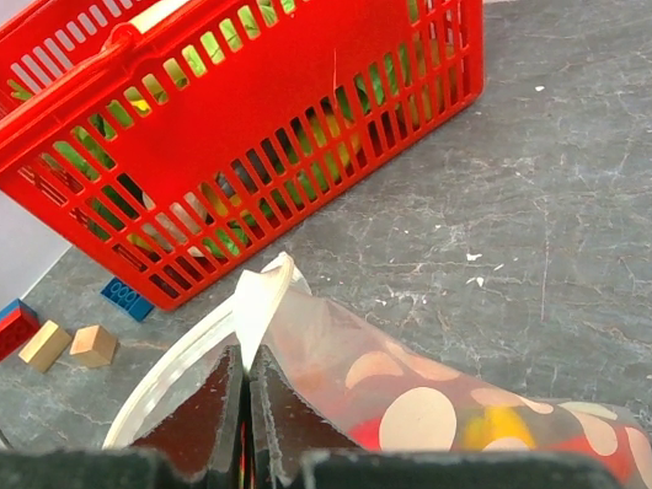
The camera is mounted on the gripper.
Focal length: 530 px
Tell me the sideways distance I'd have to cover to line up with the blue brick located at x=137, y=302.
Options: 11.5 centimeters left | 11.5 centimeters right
11.5 centimeters left
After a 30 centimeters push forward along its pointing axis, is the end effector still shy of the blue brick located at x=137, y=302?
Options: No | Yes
No
